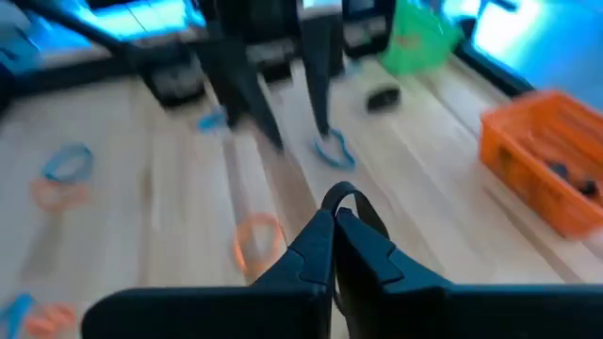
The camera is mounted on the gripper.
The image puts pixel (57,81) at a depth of 50.3 centimeters.
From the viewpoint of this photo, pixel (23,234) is 32.6 centimeters away.
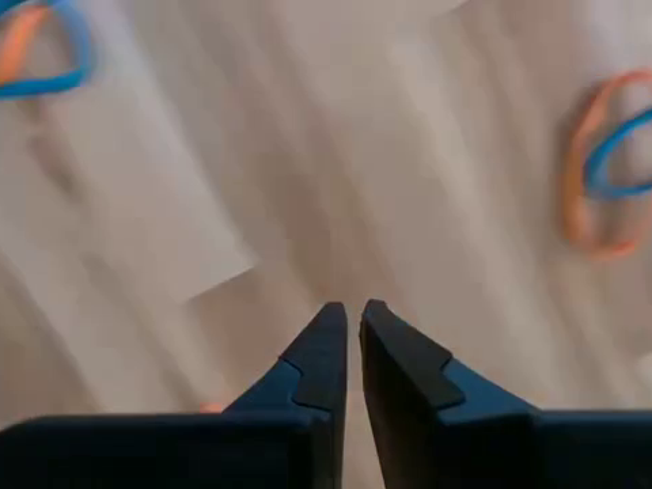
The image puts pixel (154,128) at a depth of 17.2 centimeters.
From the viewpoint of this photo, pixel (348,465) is 19.5 centimeters away.
